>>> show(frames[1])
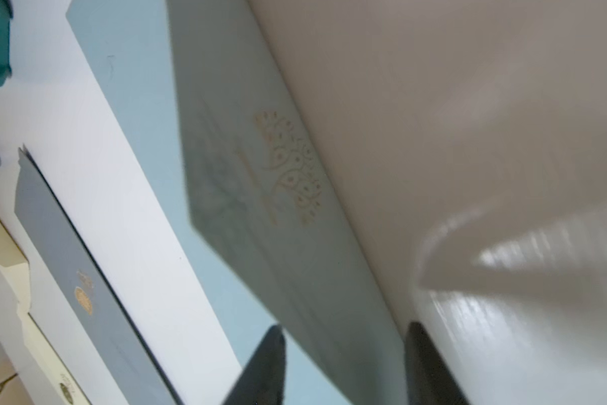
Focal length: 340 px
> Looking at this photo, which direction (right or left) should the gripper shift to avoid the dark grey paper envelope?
right
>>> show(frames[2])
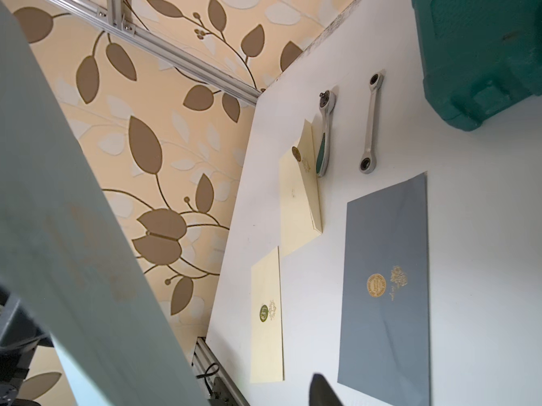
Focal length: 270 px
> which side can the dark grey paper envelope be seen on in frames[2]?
right
